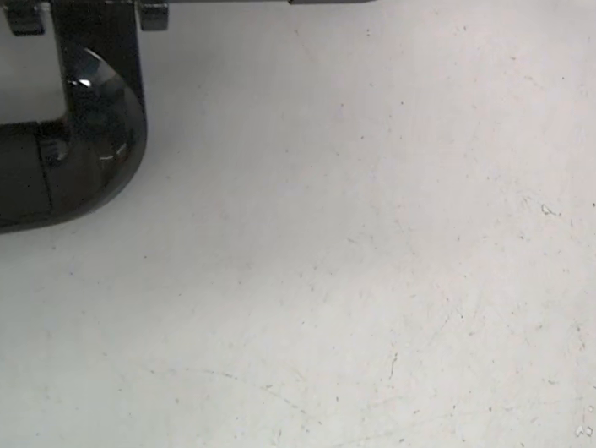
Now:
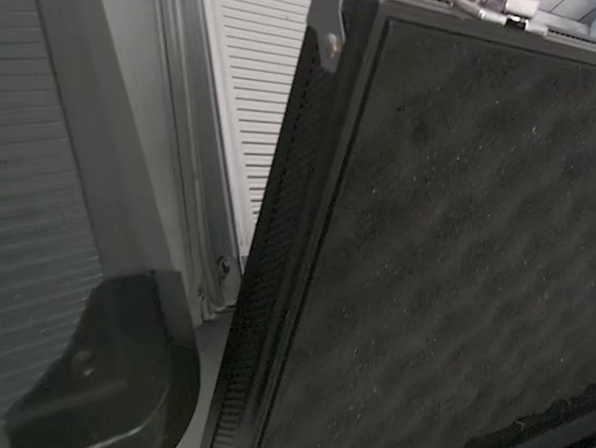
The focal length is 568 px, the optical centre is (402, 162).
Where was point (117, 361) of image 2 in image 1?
out of view
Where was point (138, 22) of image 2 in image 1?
out of view
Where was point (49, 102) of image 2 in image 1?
out of view
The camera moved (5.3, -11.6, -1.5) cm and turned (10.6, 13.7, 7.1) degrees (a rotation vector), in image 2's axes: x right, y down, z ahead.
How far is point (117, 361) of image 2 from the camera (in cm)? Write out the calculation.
Match in image 1: out of view, so can't triangulate
Estimated depth ~ 15.2 cm
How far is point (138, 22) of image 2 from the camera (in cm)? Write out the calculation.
Match in image 1: out of view, so can't triangulate
Estimated depth ~ 29.9 cm
